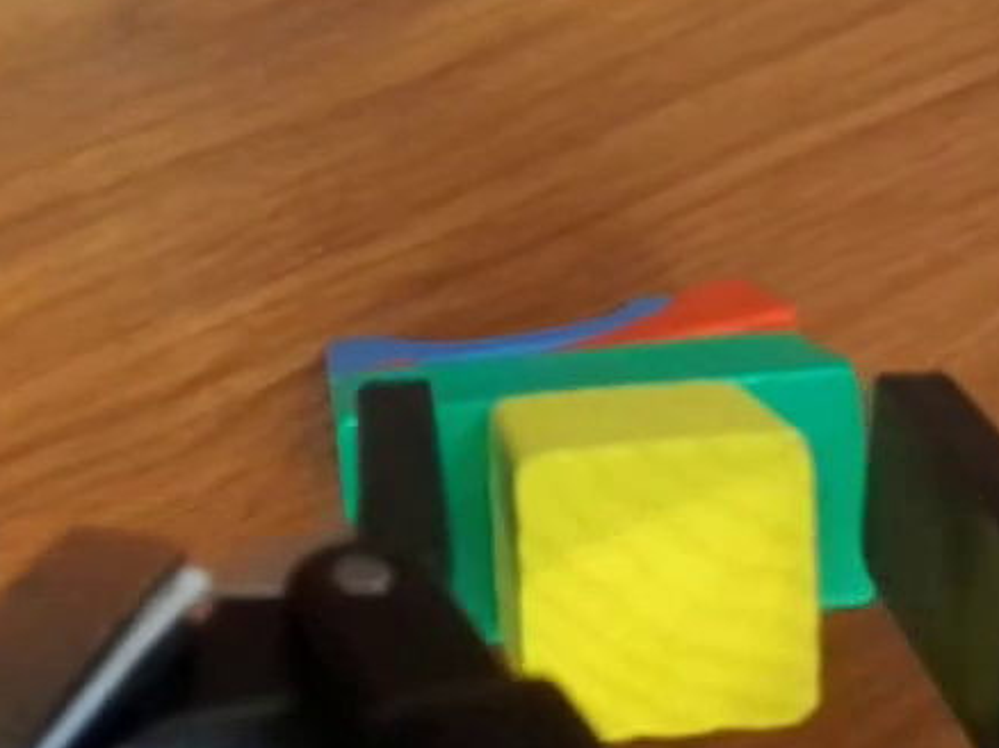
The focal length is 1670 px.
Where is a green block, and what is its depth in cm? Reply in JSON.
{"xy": [774, 363], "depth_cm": 19.3}
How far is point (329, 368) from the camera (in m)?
0.264
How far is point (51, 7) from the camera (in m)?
0.269
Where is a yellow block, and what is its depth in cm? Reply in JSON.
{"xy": [653, 473], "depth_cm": 15.5}
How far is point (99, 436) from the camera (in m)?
0.279
